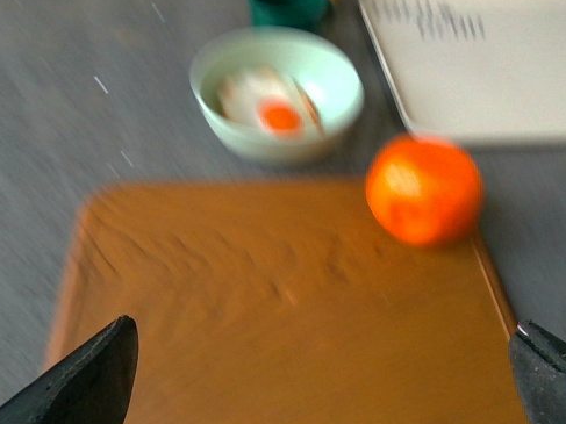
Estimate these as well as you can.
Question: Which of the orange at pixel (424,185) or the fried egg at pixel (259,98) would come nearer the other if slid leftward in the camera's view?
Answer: The orange

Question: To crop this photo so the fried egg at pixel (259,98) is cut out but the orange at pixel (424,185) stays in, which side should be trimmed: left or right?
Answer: Left

